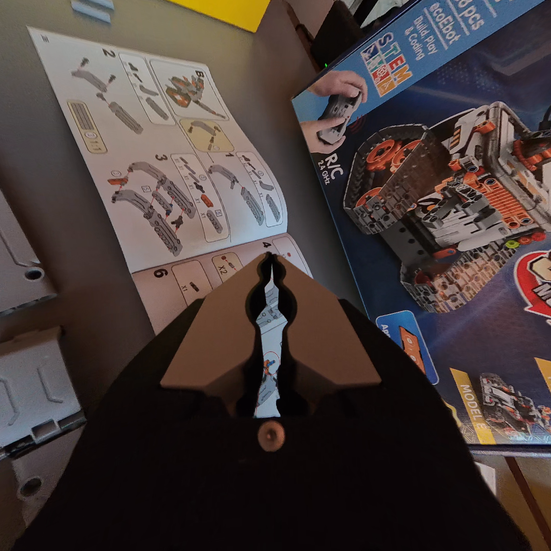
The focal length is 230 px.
From the viewpoint of this photo, the spot at 304,33 is 33.7 cm away.
When the spot at 509,143 and the spot at 337,112 are compared by camera distance, the farther is the spot at 337,112.
Measured in 3D, the distance from the spot at 304,33 to the spot at 69,131 is 36.9 cm.
The straight-line distance between the spot at 509,143 and the spot at 118,190 is 24.1 cm.
The z-distance from the camera to the spot at 485,116 is 15.2 cm.
From where the picture was taken, the spot at 520,326 is about 14.0 cm away.
The spot at 118,190 is at a depth of 13.3 cm.
The 3D distance between the spot at 520,326 and the spot at 485,116 comes to 13.6 cm.
